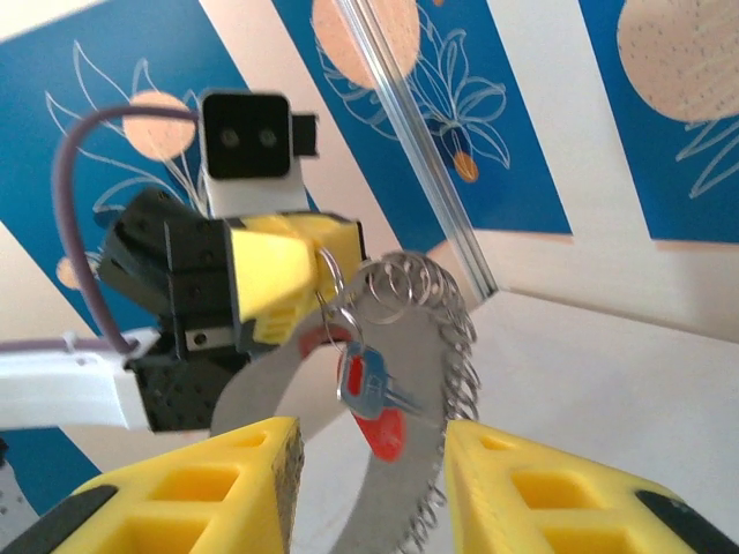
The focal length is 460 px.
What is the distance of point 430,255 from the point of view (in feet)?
3.036

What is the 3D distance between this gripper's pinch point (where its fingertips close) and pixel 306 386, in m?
0.776

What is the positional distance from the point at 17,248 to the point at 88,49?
0.306 m

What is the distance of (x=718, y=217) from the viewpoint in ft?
1.614

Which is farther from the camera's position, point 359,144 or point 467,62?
point 359,144

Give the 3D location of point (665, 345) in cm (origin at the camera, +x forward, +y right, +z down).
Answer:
(58.8, 39.0, 9.0)

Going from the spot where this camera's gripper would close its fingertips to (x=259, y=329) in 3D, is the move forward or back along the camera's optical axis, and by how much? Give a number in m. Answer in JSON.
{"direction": "forward", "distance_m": 0.077}

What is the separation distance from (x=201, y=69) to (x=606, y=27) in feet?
1.879

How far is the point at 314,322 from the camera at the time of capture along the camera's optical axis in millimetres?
166

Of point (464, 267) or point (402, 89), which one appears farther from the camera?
point (464, 267)

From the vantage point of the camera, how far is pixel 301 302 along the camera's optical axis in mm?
159

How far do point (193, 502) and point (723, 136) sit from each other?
0.563m

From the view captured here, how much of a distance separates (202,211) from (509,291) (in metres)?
0.609

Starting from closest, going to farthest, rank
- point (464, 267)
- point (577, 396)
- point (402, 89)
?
point (577, 396) < point (402, 89) < point (464, 267)

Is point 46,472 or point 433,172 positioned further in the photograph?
point 433,172

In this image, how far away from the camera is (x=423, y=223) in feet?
2.986

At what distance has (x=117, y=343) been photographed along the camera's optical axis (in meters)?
0.287

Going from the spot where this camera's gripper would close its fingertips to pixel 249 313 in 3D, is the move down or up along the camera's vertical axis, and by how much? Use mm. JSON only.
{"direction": "up", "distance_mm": 21}

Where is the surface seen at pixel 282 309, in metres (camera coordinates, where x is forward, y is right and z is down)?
(0.161, -0.030, 0.012)

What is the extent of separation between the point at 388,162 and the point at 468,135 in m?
0.165

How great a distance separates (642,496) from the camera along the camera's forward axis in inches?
2.46

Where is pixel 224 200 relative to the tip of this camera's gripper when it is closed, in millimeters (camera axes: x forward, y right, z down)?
(128, -71, -71)

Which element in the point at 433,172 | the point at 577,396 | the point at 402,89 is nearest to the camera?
the point at 577,396

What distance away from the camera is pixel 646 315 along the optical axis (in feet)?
2.168

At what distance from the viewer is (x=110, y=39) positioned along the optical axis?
0.660 m

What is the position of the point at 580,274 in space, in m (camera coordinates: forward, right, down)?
(0.728, 0.343, -0.005)
